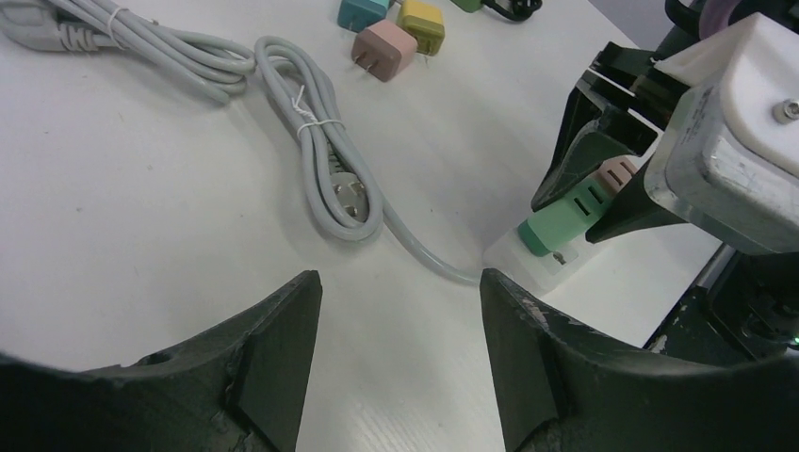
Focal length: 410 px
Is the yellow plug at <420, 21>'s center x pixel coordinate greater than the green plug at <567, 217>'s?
no
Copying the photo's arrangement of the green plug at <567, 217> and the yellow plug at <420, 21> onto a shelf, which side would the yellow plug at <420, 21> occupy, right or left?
left
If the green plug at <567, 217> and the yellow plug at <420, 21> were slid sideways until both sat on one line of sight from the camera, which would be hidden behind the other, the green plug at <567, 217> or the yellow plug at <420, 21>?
the yellow plug
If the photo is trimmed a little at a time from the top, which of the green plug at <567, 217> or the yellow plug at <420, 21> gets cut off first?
the yellow plug
